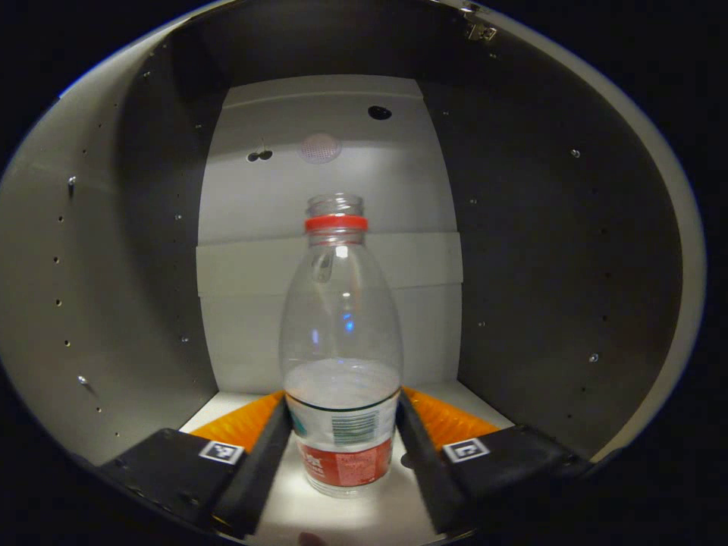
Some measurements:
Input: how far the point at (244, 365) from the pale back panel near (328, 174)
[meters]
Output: 0.317
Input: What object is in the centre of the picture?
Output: a clear plastic bottle
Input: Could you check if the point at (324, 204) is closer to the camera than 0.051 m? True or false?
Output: False
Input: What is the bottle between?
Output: the two gripper fingers
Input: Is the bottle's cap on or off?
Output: off
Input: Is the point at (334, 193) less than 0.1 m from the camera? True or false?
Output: False
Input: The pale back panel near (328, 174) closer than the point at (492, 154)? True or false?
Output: False
